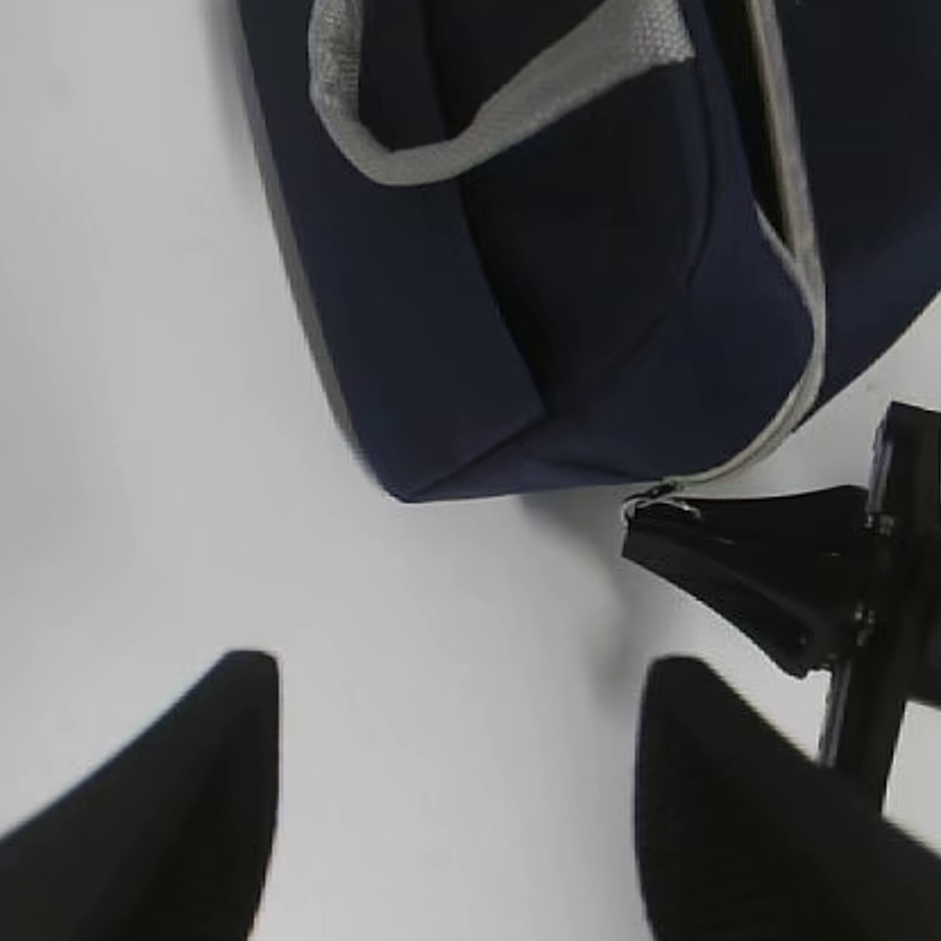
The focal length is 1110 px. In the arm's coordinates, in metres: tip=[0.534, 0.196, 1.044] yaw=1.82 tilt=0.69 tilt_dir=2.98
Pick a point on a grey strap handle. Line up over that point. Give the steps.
Grey strap handle: at (558, 89)
Spot straight below the gripper: (196, 770)
Offset right in the picture ~ 0.054 m
Offset up in the picture ~ 0.158 m
Picture right, in the arm's axes = (cos(yaw), sin(yaw)) = (cos(1.82), sin(1.82)) = (-0.247, 0.969)
Picture up, in the arm's axes = (-sin(yaw), cos(yaw)) = (-0.969, -0.247)
Move = offset right * picture right + offset up * picture up = 0.054 * (-0.247, 0.969) + 0.158 * (-0.969, -0.247) = (-0.166, 0.013) m
Target = tip + move = (0.534, 0.196) + (-0.166, 0.013) = (0.368, 0.209) m
Length of the move = sqrt((-0.166)**2 + 0.013**2) = 0.167 m
Lined up to begin with (within 0.02 m)? 0.167 >= 0.02, so no
